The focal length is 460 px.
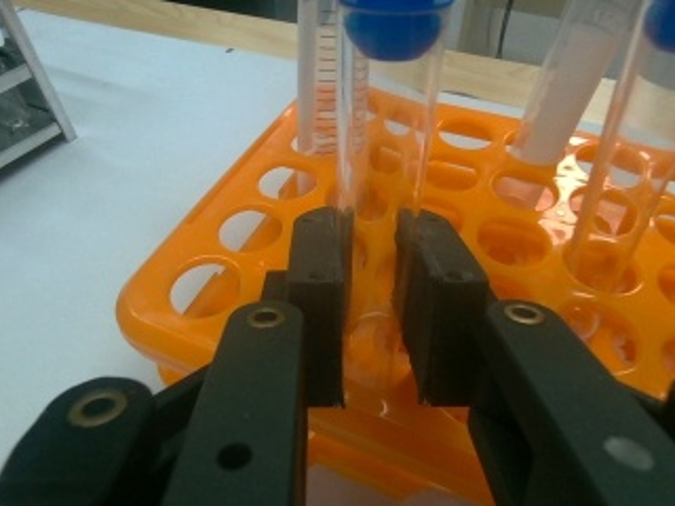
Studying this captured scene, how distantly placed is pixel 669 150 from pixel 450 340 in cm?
5.6

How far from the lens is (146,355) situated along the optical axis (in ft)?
0.361

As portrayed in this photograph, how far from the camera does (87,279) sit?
0.177 metres

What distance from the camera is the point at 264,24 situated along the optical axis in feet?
1.279

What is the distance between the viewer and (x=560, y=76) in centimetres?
12.4

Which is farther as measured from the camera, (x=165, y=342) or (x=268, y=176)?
(x=268, y=176)

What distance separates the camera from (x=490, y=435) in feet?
0.239

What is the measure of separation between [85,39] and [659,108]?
367 millimetres

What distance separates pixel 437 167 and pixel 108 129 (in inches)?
7.51

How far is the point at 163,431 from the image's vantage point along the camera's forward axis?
0.062 meters

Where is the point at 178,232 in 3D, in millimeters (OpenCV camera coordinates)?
(-44, -6, 126)

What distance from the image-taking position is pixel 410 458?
0.085m

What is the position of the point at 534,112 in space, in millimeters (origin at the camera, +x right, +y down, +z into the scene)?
(58, -42, 136)

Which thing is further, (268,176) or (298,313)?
(268,176)

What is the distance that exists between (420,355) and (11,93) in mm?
229

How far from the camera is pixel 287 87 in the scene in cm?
27.7

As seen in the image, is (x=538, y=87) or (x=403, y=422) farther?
(x=538, y=87)
